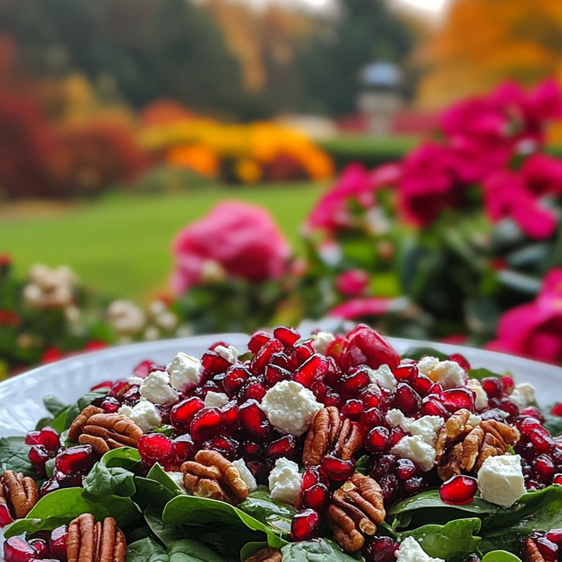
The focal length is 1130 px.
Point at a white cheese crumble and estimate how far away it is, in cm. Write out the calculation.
Pixel: (290, 407)
Endpoints: (266, 392), (312, 420)
Span in pixels = √((312 - 266)² + (420 - 392)²) = 54 px
Physical span ≈ 1.7 cm
Depth = focal length · physical span / span in pixels = 1130 · 1.7 / 54 = 35.6 cm
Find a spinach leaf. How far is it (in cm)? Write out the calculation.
Pixel: (71, 509)
Endpoints: (3, 528), (133, 503)
Span in pixels = √((133 - 3)² + (528 - 503)²) = 132 px
Physical span ≈ 3.9 cm
Depth = focal length · physical span / span in pixels = 1130 · 3.9 / 132 = 33.4 cm
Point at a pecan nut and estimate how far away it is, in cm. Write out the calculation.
Pixel: (470, 443)
Endpoints: (436, 457), (514, 427)
Span in pixels = √((514 - 436)² + (457 - 427)²) = 84 px
Physical span ≈ 2.6 cm
Depth = focal length · physical span / span in pixels = 1130 · 2.6 / 84 = 35.0 cm
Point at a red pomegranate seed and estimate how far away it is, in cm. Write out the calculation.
Pixel: (254, 420)
Endpoints: (244, 403), (265, 439)
Span in pixels = √((265 - 244)² + (439 - 403)²) = 42 px
Physical span ≈ 1.3 cm
Depth = focal length · physical span / span in pixels = 1130 · 1.3 / 42 = 35.0 cm
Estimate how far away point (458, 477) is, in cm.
34.1
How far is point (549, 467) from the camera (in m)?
0.362
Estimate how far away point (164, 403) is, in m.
0.380
